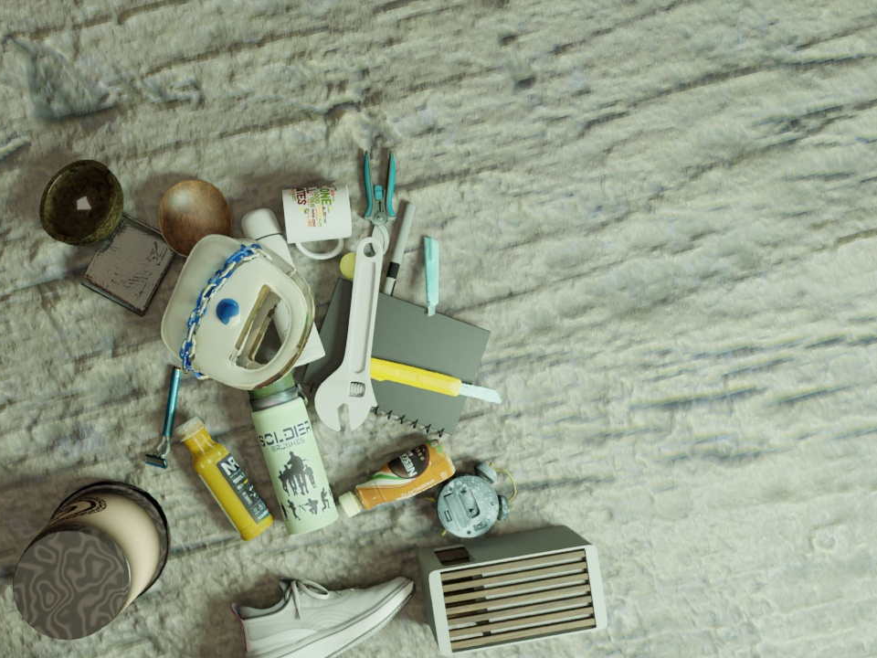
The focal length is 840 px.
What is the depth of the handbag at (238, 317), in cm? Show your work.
Opposite edges: (258, 242), (202, 379)
Physical size across the view ~ 19.6 cm
Apparent size = sqrt((258 - 202)**2 + (379 - 242)**2) = 148 px
Distance from the camera = focal length * physical size / apparent size = 840 * 19.6 / 148 = 111.2 cm
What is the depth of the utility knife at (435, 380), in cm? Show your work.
Opposite edges: (369, 368), (499, 394)
Physical size across the view ~ 18.8 cm
Apparent size = sqrt((499 - 369)**2 + (394 - 368)**2) = 133 px
Distance from the camera = focal length * physical size / apparent size = 840 * 18.8 / 133 = 118.7 cm
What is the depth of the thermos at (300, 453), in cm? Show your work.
Opposite edges: (271, 384), (314, 531)
Physical size across the view ~ 21.5 cm
Apparent size = sqrt((314 - 271)**2 + (531 - 384)**2) = 153 px
Distance from the camera = focal length * physical size / apparent size = 840 * 21.5 / 153 = 118.0 cm
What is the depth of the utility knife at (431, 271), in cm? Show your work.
Opposite edges: (431, 237), (434, 315)
Physical size across the view ~ 11.2 cm
Apparent size = sqrt((434 - 431)**2 + (315 - 237)**2) = 78 px
Distance from the camera = focal length * physical size / apparent size = 840 * 11.2 / 78 = 120.6 cm
